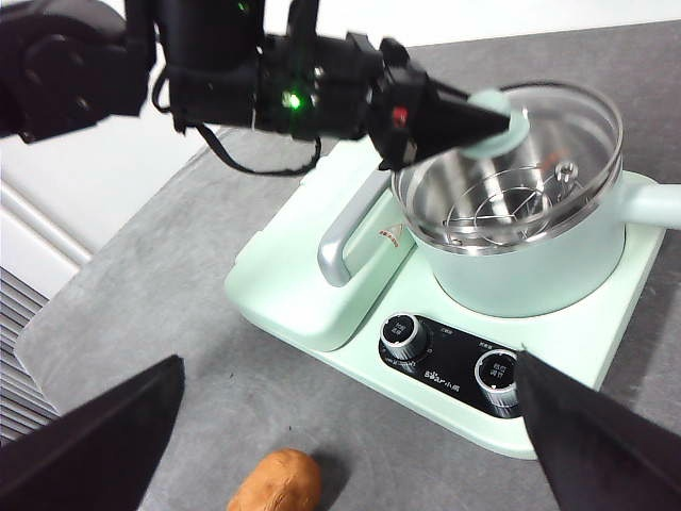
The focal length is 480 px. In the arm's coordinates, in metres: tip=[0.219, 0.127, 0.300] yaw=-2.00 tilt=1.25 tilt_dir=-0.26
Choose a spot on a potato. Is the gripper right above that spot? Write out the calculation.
Potato: at (278, 481)
Going straight down, the gripper lands: below the picture
Gap right in the picture ≈ -0.170 m
Gap up in the picture ≈ 0.088 m
Picture right, in the arm's axes = (cos(yaw), sin(yaw)) = (cos(-2.00), sin(-2.00)) = (-0.416, -0.909)
Picture up, in the arm's axes = (-sin(yaw), cos(yaw)) = (0.909, -0.416)
Move = gap right × picture right + gap up × picture up = -0.170 × (-0.416, -0.909) + 0.088 × (0.909, -0.416) = (0.151, 0.118) m
Goal = tip + move = (0.219, 0.127) + (0.151, 0.118) = (0.370, 0.245) m
Distance to move = √(0.151² + 0.118²) = 0.192 m
Lined up (within 0.02 m)? 0.192 ≥ 0.02, so no
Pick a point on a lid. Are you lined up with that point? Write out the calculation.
Lid: at (568, 116)
Going straight down, the gripper lands: below the picture
Gap right in the picture ≈ 0.118 m
Gap up in the picture ≈ 0.255 m
Picture right, in the arm's axes = (cos(yaw), sin(yaw)) = (cos(-2.00), sin(-2.00)) = (-0.416, -0.909)
Picture up, in the arm's axes = (-sin(yaw), cos(yaw)) = (0.909, -0.416)
Move = gap right × picture right + gap up × picture up = 0.118 × (-0.416, -0.909) + 0.255 × (0.909, -0.416) = (0.183, -0.213) m
Goal = tip + move = (0.219, 0.127) + (0.183, -0.213) = (0.402, -0.086) m
Distance to move = √(0.183² + (-0.213)²) = 0.281 m
Lined up (within 0.02 m)? 0.281 ≥ 0.02, so no
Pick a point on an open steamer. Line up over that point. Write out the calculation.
Open steamer: at (532, 267)
Going straight down, the gripper lands: below the picture
Gap right in the picture ≈ 0.057 m
Gap up in the picture ≈ 0.159 m
Picture right, in the arm's axes = (cos(yaw), sin(yaw)) = (cos(-2.00), sin(-2.00)) = (-0.416, -0.909)
Picture up, in the arm's axes = (-sin(yaw), cos(yaw)) = (0.909, -0.416)
Move = gap right × picture right + gap up × picture up = 0.057 × (-0.416, -0.909) + 0.159 × (0.909, -0.416) = (0.121, -0.118) m
Goal = tip + move = (0.219, 0.127) + (0.121, -0.118) = (0.340, 0.009) m
Distance to move = √(0.121² + (-0.118)²) = 0.169 m
Lined up already (within 0.02 m)? 0.169 ≥ 0.02, so no
